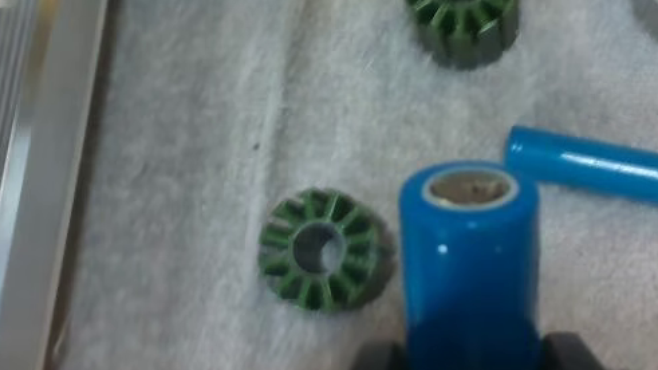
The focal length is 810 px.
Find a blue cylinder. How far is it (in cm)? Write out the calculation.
Position in the image: (552, 157)
Edge pixels: (594, 189), (603, 143)
Span in pixels = √((603 − 594)² + (189 − 143)²) = 47 px
True span ≈ 1.6 cm
Distance from the camera = focal length × true span ÷ span in pixels = 810 × 1.6 ÷ 47 = 27.6 cm
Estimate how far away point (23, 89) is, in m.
0.25
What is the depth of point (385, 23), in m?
0.30
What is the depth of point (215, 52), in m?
0.30
